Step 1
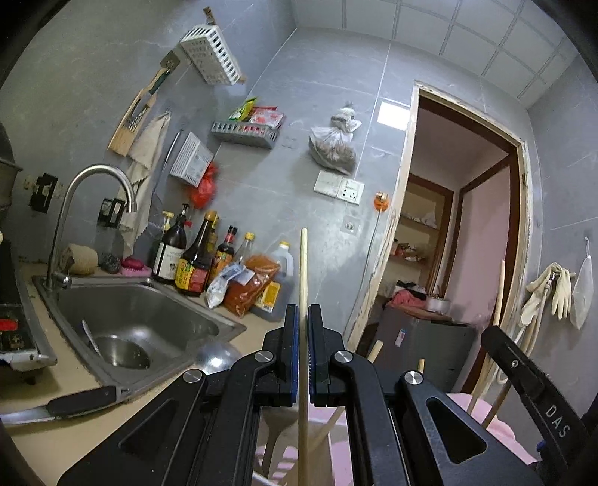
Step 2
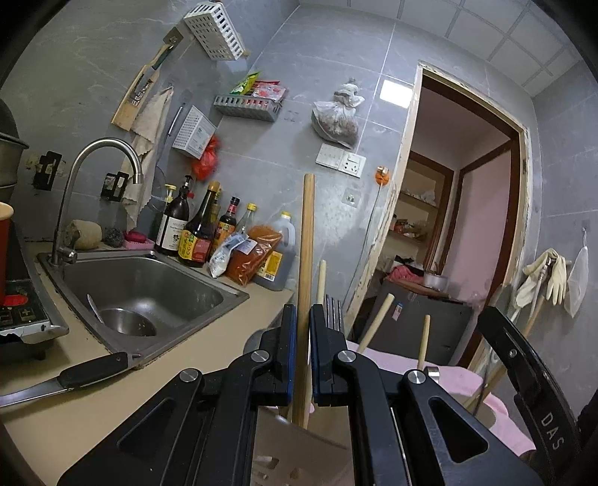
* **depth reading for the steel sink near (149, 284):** 54.7 centimeters
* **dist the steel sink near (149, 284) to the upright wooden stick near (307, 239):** 60.0 centimeters
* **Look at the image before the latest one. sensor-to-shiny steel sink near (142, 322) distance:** 51.2 centimeters
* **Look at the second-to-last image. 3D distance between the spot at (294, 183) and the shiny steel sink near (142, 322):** 68.8 centimeters
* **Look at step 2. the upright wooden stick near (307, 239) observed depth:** 14.5 centimeters
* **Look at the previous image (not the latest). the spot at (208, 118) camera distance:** 72.6 centimeters
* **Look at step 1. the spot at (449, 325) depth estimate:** 104.2 centimeters
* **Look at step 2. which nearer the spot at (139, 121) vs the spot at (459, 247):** the spot at (139, 121)
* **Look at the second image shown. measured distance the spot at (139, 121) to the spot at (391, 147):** 85.9 centimeters
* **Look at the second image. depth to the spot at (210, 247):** 67.6 centimeters
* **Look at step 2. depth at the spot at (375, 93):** 75.7 centimeters
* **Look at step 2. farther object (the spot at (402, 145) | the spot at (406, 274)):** the spot at (406, 274)
